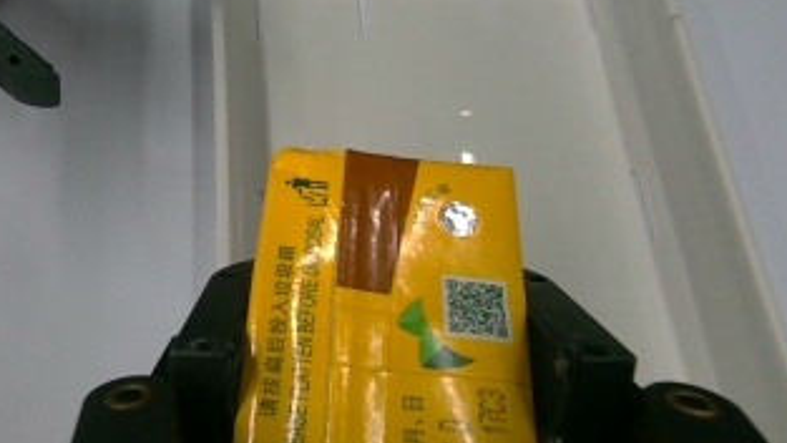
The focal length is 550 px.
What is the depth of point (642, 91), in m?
0.26
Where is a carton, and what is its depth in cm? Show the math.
Location: (388, 363)
Endpoints: (247, 356), (526, 356)
Apparent size = 526 − 247 = 279 px
Real size ≈ 3.9 cm
Depth = focal length × real size ÷ apparent size = 550 × 3.9 ÷ 279 = 7.7 cm
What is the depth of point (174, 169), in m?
0.25
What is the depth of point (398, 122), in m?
0.26
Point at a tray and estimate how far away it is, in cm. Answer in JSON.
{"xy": [491, 74], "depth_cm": 27.1}
